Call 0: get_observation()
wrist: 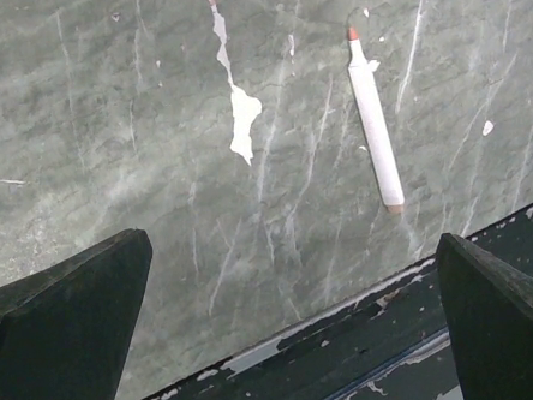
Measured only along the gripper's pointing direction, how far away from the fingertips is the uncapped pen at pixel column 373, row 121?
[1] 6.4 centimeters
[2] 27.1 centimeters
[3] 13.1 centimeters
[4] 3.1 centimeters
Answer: 3
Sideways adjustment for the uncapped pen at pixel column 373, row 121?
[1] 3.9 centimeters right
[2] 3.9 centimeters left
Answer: 1
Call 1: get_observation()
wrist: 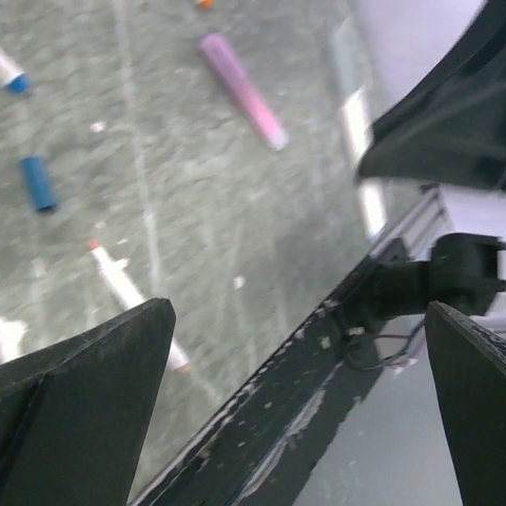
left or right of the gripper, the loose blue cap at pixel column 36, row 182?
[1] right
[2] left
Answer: 2
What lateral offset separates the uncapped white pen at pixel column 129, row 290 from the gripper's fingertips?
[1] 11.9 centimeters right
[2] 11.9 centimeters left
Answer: 2
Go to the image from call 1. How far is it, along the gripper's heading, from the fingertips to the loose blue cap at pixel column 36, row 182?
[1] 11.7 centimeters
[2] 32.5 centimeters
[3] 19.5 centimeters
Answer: 1
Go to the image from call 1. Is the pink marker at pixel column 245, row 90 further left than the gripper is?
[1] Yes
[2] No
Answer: 1
